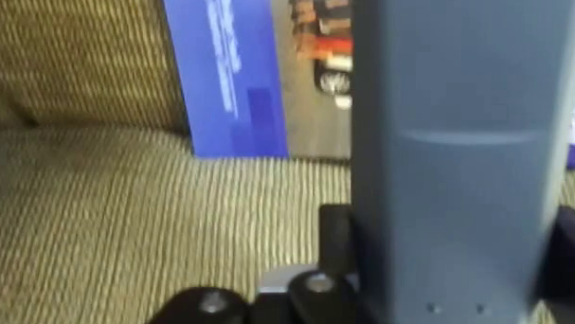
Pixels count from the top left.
<question>How far off is the spot at pixel 51,298 from whoever took this picture? Give it in cm. No need to be exact. Leave out the unit.</question>
<answer>33</answer>
<question>How far off is the spot at pixel 163,286 from whoever took this picture? Give it in cm. No need to be exact. Leave out the unit.</question>
<answer>33</answer>
<question>How far off is the spot at pixel 200,269 from whoever took this picture? Give it in cm. No need to be exact. Leave out the unit.</question>
<answer>34</answer>
<question>How far off is the spot at pixel 481,117 from whoever took this picture? Give it in cm. No need to be exact. Leave out the unit.</question>
<answer>13</answer>
<question>How far off is the spot at pixel 158,83 from whoever took this picture? Give it in cm. No need to be exact. Leave out the unit.</question>
<answer>37</answer>
